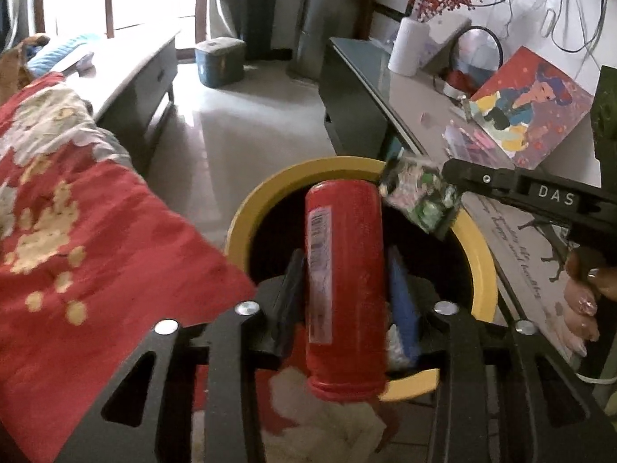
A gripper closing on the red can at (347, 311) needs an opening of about 3 cm.
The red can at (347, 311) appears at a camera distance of 10 cm.
